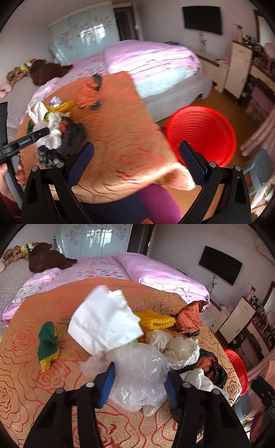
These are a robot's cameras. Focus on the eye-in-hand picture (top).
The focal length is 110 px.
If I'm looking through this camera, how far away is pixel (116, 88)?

13.5 in

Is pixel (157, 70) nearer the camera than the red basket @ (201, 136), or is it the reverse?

the red basket @ (201, 136)

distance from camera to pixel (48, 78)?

41.3 in

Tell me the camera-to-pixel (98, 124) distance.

9.3 in

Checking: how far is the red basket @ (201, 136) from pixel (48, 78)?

68.9 in

